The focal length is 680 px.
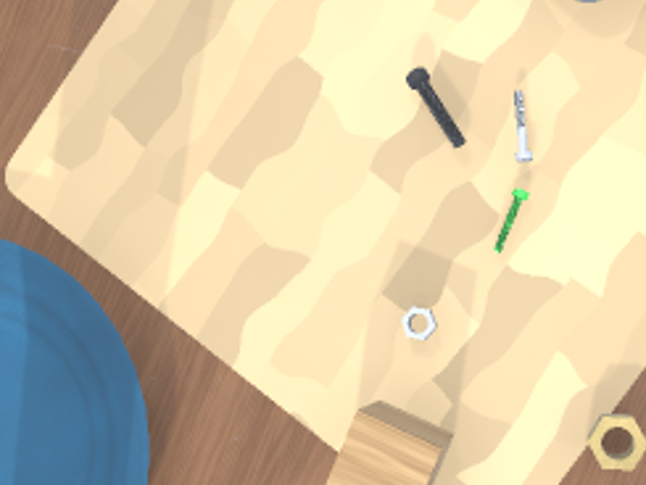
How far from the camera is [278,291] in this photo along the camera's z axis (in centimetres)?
39.1

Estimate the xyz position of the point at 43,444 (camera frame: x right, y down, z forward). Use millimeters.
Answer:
(-156, 117, 422)

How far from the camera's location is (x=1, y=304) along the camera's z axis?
435mm

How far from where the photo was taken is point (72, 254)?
43.4cm

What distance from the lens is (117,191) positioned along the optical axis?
43.0 centimetres

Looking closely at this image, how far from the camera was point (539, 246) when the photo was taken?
34.6 centimetres

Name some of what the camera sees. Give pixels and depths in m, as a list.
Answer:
- nut (628, 454): 0.309 m
- cube (388, 465): 0.315 m
- bolt (510, 220): 0.347 m

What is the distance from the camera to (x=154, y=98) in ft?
1.407

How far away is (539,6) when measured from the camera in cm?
36.2

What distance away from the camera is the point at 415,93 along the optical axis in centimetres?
37.8
